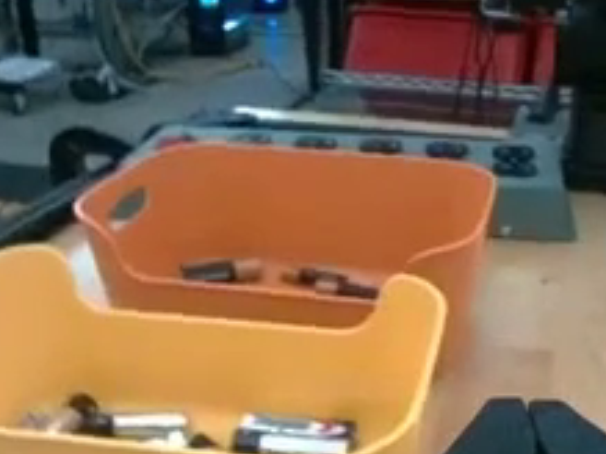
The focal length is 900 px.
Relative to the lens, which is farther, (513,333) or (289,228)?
(289,228)

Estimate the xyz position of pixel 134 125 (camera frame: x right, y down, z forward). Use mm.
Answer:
(-697, -424, 4043)

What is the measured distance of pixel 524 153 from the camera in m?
0.66

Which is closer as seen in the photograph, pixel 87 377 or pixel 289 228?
pixel 87 377

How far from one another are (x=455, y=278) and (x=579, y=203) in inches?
12.30

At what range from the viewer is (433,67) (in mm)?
2642

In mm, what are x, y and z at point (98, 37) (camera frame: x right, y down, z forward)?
(-1058, -1000, 5099)

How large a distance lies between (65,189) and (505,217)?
0.32m

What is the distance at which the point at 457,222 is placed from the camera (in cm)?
52.4

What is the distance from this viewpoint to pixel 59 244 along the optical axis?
2.018 feet

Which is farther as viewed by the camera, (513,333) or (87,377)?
(513,333)

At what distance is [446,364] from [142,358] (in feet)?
0.49

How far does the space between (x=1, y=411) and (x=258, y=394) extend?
0.358 feet

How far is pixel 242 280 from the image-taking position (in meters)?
0.56

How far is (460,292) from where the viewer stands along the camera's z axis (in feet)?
1.42

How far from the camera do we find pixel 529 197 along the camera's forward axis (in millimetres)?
609

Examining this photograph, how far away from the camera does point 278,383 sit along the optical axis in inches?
15.79

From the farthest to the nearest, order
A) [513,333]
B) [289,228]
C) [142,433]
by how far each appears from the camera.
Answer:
[289,228] > [513,333] > [142,433]

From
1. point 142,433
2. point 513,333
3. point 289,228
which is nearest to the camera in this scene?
point 142,433

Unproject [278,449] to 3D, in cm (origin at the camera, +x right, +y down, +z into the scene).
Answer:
(-0.9, 9.2, 37.2)

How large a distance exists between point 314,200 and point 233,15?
524.7 centimetres

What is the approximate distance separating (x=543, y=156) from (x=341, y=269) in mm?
212

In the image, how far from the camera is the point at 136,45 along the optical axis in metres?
5.26
